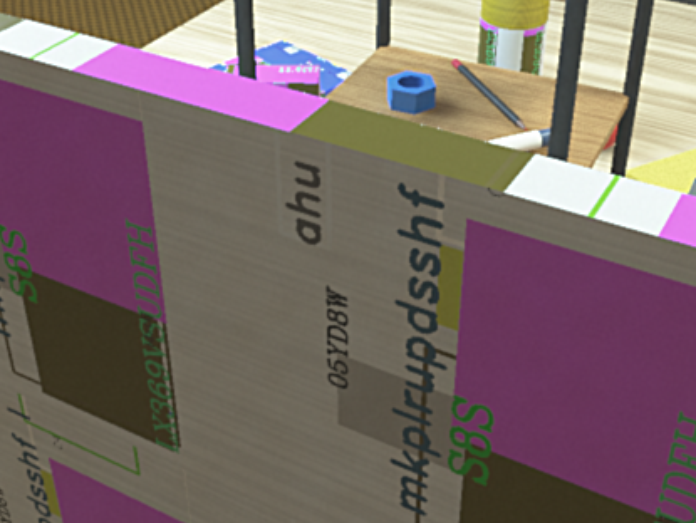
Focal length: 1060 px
In camera coordinates, the pen at pixel [488, 94] has a depth of 0.920 m.
Of pixel [94, 290] and the nut at pixel [411, 93], the camera is closer to pixel [94, 290].
The distance from the camera to pixel [277, 17] comes out to 1.558 m.
Between pixel [267, 20] and pixel [89, 61], the lens is nearest to pixel [89, 61].
Between pixel [301, 61] and pixel [509, 31], the one more in the foreground is pixel [509, 31].
